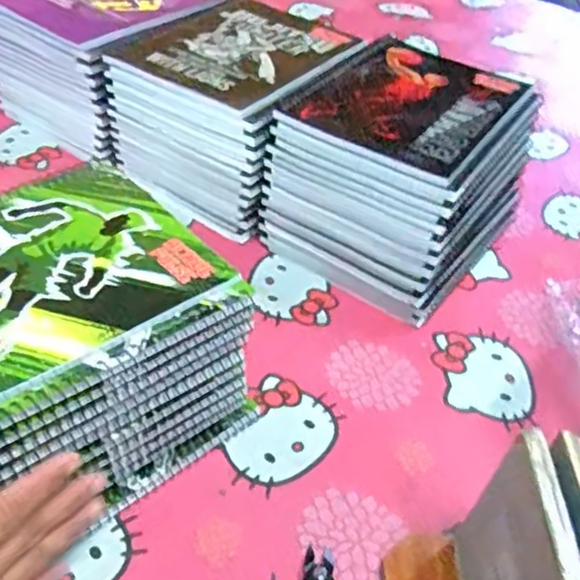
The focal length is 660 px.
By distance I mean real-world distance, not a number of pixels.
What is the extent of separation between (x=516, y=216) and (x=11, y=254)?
0.472 m

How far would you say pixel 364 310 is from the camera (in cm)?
52.9

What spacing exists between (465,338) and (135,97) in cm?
34.0

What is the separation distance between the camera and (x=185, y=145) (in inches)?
22.01

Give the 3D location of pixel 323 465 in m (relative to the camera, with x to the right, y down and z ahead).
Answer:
(0.022, 0.113, 0.419)

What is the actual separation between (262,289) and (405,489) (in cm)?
19.8

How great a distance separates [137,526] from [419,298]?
0.264 m

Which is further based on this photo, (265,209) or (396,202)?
(265,209)

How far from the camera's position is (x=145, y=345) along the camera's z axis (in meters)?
0.339

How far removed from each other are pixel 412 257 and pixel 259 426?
17.2 cm

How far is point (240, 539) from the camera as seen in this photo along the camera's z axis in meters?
0.379

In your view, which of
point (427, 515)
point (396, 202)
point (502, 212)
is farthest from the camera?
point (502, 212)

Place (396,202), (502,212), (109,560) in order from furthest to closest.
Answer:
(502,212) > (396,202) > (109,560)

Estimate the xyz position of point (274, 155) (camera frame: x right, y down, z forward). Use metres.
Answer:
(-0.012, -0.106, 0.526)

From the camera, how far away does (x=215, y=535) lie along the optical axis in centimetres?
37.9

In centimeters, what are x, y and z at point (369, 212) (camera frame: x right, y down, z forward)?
(6.1, -5.8, 50.7)

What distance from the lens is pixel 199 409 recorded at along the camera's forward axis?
39.9 cm

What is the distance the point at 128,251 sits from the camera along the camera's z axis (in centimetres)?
38.2

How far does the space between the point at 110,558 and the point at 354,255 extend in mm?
288

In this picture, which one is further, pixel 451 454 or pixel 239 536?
pixel 451 454

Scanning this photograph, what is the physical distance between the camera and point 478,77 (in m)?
0.594

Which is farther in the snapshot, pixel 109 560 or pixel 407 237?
pixel 407 237

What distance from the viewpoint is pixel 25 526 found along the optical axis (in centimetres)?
30.7
